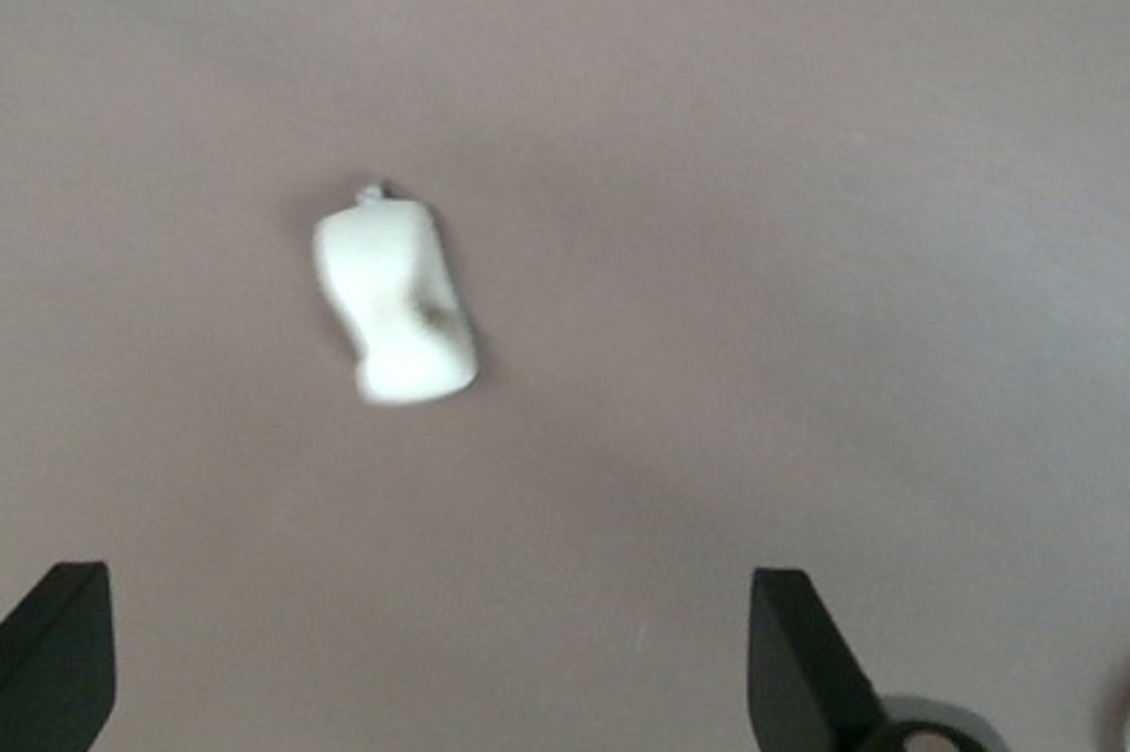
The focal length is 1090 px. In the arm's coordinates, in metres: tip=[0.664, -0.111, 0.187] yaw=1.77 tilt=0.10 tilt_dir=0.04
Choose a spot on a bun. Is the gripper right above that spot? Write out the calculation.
Bun: at (390, 297)
Where the gripper would land: (475, 301)
Gap right in the picture ≈ -0.025 m
Gap up in the picture ≈ 0.006 m
Picture right, in the arm's axes = (cos(yaw), sin(yaw)) = (cos(1.77), sin(1.77)) = (-0.198, 0.980)
Picture up, in the arm's axes = (-sin(yaw), cos(yaw)) = (-0.980, -0.198)
Move = gap right · picture right + gap up · picture up = -0.025 · (-0.198, 0.980) + 0.006 · (-0.980, -0.198) = (-0.001, -0.026) m
Goal = tip + move = (0.664, -0.111) + (-0.001, -0.026) = (0.663, -0.137) m
Distance to move = √((-0.001)² + (-0.026)²) = 0.026 m
Lined up (within 0.02 m)? 0.026 ≥ 0.02, so no
